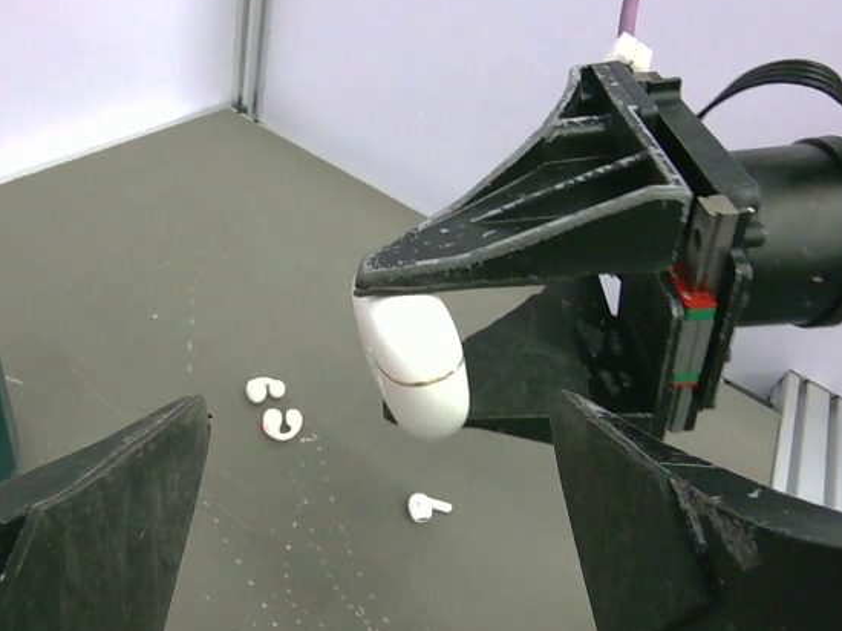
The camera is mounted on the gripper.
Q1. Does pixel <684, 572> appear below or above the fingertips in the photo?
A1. Below.

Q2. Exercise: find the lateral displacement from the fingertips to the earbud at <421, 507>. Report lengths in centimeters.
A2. Right by 3.0 centimeters.

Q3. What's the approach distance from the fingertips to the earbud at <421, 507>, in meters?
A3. 0.086 meters.

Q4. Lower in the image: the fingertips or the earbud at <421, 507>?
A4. The earbud at <421, 507>.

